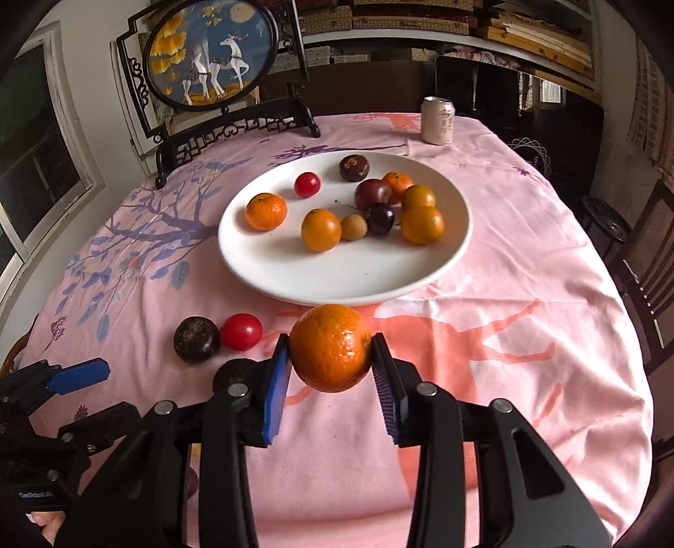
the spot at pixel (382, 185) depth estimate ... 249 millimeters
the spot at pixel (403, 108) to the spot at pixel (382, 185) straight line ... 1010 millimeters
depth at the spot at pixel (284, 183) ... 322 millimeters
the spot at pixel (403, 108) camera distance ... 965 millimeters
